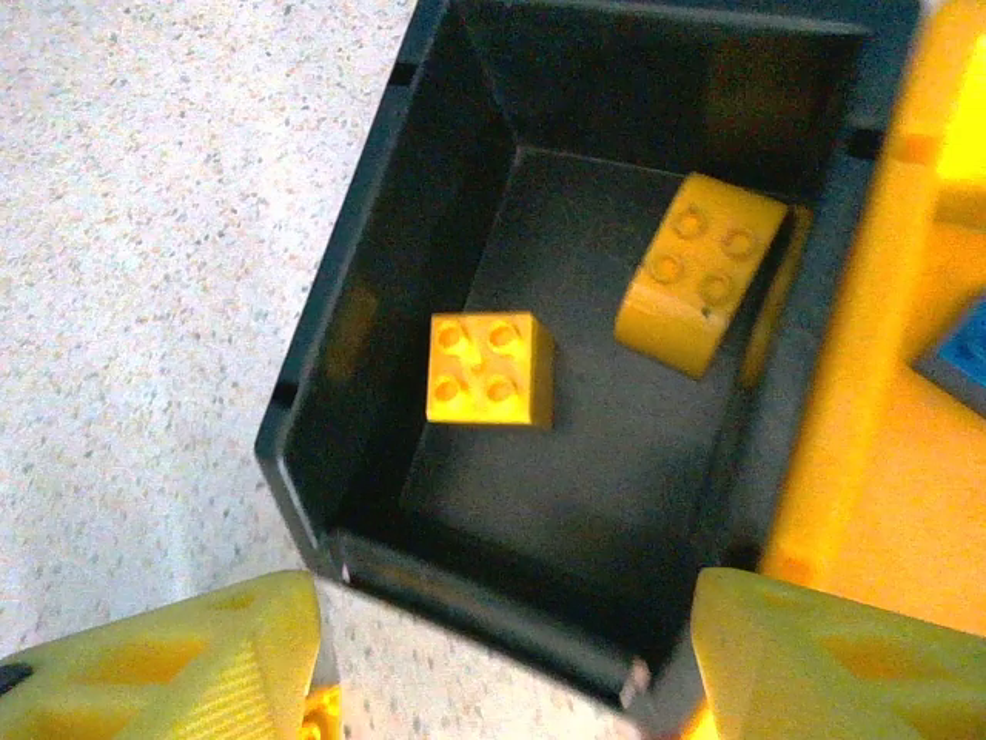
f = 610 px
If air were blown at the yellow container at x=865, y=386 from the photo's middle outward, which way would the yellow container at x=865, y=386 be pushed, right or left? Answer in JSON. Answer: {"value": "right"}
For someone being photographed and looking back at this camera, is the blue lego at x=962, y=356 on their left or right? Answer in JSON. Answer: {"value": "left"}
